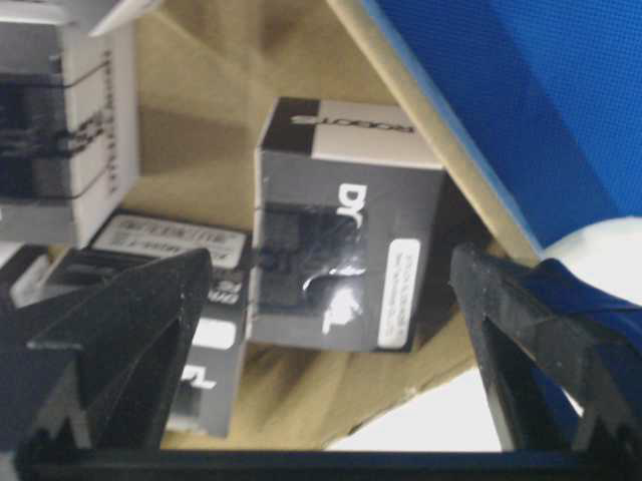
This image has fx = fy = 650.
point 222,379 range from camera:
19.2 centimeters
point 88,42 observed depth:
16.3 centimeters
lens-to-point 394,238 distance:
17.1 centimeters
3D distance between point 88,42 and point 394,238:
9.2 centimeters
